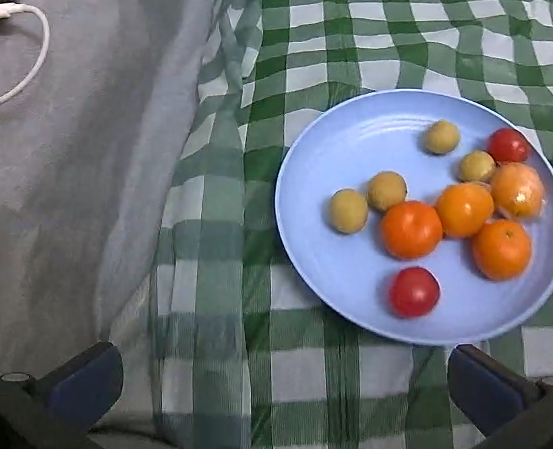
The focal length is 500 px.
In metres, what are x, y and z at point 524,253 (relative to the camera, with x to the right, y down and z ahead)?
(0.155, 0.018, 0.287)

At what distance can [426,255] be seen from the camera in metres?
0.31

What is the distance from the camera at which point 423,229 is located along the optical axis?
0.30m

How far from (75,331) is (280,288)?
0.420ft

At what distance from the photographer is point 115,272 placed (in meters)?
0.32

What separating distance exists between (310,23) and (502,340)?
327 millimetres

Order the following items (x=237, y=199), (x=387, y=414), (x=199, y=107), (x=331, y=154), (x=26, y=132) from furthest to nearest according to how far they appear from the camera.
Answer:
(x=199, y=107)
(x=331, y=154)
(x=237, y=199)
(x=387, y=414)
(x=26, y=132)

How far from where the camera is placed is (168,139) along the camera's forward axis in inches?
15.27

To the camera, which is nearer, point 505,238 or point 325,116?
point 505,238

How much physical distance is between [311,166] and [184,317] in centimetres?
13.5

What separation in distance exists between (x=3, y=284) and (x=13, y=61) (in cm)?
12.3

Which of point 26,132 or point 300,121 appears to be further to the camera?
point 300,121

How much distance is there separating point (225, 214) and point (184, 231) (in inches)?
1.09

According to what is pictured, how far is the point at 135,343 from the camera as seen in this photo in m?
0.28

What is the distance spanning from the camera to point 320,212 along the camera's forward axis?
1.082 feet

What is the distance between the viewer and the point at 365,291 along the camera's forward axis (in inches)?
11.93

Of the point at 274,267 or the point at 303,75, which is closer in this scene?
the point at 274,267

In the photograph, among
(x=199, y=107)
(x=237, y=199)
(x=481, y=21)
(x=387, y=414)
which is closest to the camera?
(x=387, y=414)

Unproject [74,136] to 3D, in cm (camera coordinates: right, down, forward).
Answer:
(-12.0, -5.2, 28.0)

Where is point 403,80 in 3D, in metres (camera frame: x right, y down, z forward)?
(0.100, -0.114, 0.379)

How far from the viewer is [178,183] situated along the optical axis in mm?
332

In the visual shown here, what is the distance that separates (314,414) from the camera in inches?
10.83

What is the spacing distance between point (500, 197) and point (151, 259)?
231mm
